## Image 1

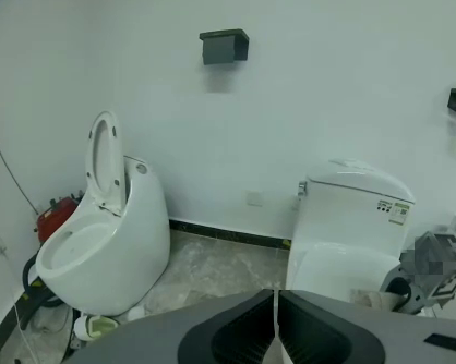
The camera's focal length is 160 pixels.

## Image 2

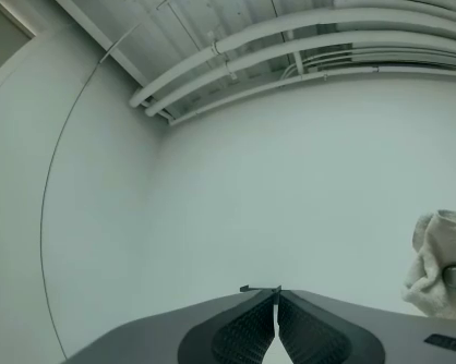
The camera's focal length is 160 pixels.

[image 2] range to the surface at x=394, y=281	43 cm
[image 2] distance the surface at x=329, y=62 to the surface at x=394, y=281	166 cm
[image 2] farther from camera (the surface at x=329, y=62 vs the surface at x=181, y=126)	the surface at x=181, y=126
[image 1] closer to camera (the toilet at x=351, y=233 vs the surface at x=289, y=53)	the toilet at x=351, y=233
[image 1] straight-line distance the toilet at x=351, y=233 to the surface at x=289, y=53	77 cm
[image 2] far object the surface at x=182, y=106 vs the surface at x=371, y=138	the surface at x=182, y=106
